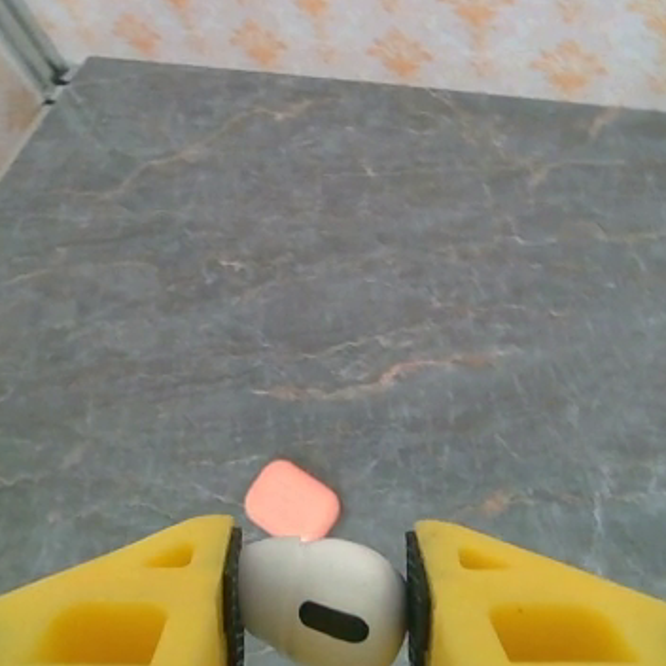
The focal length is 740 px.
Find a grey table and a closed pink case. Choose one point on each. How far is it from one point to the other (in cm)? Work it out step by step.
Grey table: at (511, 286), depth ≈ 53.8 cm
Closed pink case: at (294, 496), depth ≈ 47.2 cm
Difference across the image ≈ 20.4 cm
Depth difference = 53.8 - 47.2 = 6.6 cm
Straight-line distance = √(difference across the image² + depth difference²) = √(20.4² + 6.6²) = 21.4 cm
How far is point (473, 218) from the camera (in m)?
0.578
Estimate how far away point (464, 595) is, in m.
0.071
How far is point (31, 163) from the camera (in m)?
0.741
